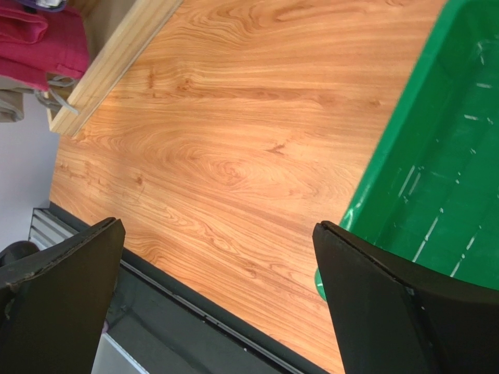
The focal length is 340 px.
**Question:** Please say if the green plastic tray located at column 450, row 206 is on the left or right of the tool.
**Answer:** Right

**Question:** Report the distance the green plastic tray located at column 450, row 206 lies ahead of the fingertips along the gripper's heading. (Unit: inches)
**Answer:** 3.0 in

